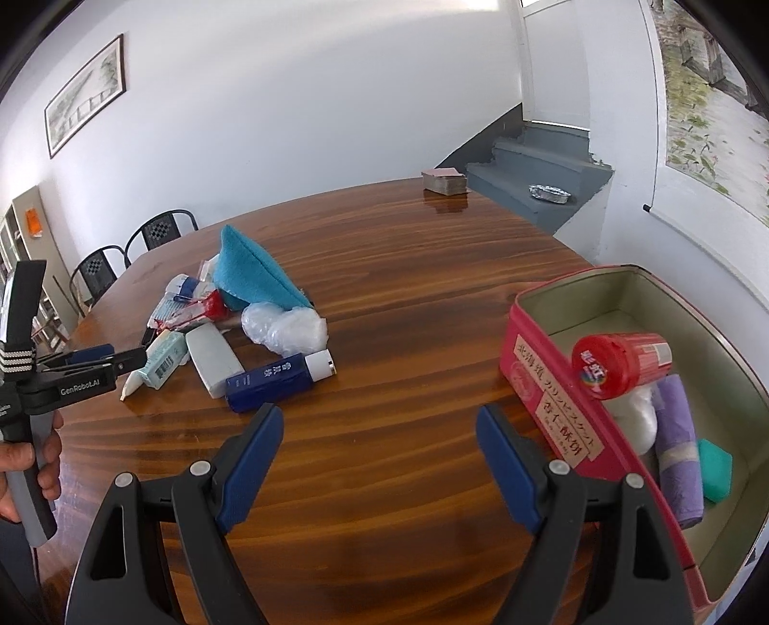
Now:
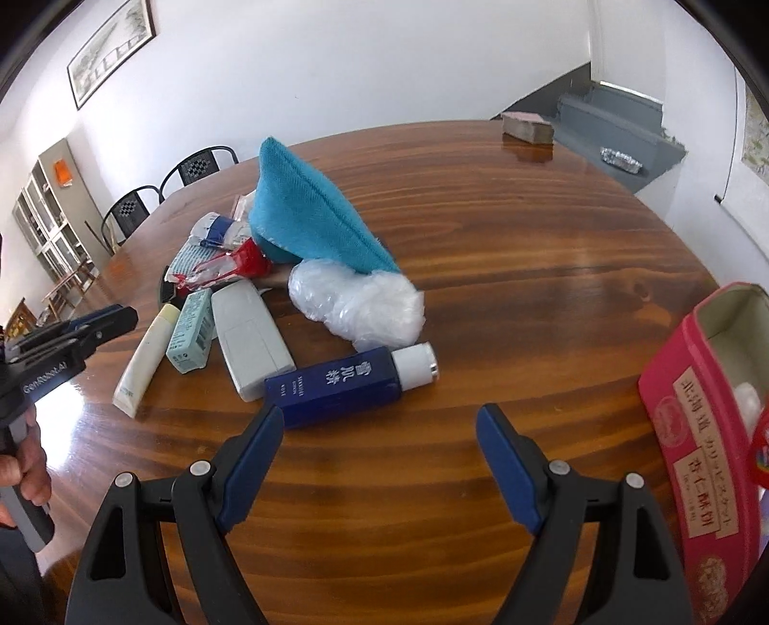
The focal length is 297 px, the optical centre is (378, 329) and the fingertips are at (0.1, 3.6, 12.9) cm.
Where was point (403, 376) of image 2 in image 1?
[311, 370]
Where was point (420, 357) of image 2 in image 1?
[323, 358]
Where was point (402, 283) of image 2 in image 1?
[311, 313]
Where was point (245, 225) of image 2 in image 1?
[209, 284]
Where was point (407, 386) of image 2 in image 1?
[316, 378]
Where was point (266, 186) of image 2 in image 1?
[225, 255]
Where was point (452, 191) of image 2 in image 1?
[366, 248]
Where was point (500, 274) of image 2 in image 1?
[392, 304]
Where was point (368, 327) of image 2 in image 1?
[290, 341]
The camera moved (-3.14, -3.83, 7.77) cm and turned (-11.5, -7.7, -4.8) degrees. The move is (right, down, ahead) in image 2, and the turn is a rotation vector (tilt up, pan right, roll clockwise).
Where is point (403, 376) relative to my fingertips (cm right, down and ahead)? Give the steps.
Match in image 1: (311, 370)
Lens distortion: small
With the camera's turn undone = (311, 370) rotated by (11.5, 7.7, 4.8) degrees = (352, 306)
Parallax in y = 306 − 376 = -70 px
Pixels from centre = 306 − 329 = -23 px
Depth = (focal length × move down − pixels from centre × move ahead) ÷ parallax = (297 × (-3.83) − (-23) × 7.77) ÷ (-70) = (-1137.51 − (-178.71)) ÷ (-70) = -958.8 ÷ (-70) = 13.7 cm
Right of the camera = (x − centre x) × depth ÷ focal length = (403 − 378) × 13.7 ÷ 297 = 1.2 cm
Down from the camera = (y − centre y) × depth ÷ focal length = (376 − 329) × 13.7 ÷ 297 = 2.2 cm
From the fingertips = (right, down, depth) − fingertips = (1.2, 2.2, 13.7) − (0.1, 3.6, 12.9) = (1.1, -1.4, 0.8) cm
Would the fingertips close on that exact spot? maybe
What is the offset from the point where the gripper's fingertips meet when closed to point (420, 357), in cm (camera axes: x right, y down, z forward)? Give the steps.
Match in image 1: (323, 358)
Lens distortion: small
With the camera's turn undone = (323, 358) rotated by (11.5, 7.7, 4.8) degrees = (364, 295)
Parallax in y = 295 − 357 = -62 px
Pixels from centre = 295 − 329 = -34 px
Depth = (focal length × move down − pixels from centre × move ahead) ÷ parallax = (297 × (-3.83) − (-34) × 7.77) ÷ (-62) = (-1137.51 − (-264.18)) ÷ (-62) = -873.33 ÷ (-62) = 14.1 cm
Right of the camera = (x − centre x) × depth ÷ focal length = (420 − 378) × 14.1 ÷ 297 = 2.0 cm
Down from the camera = (y − centre y) × depth ÷ focal length = (357 − 329) × 14.1 ÷ 297 = 1.3 cm
From the fingertips = (right, down, depth) − fingertips = (2.0, 1.3, 14.1) − (0.1, 3.6, 12.9) = (1.9, -2.3, 1.2) cm
Would the fingertips close on that exact spot? no
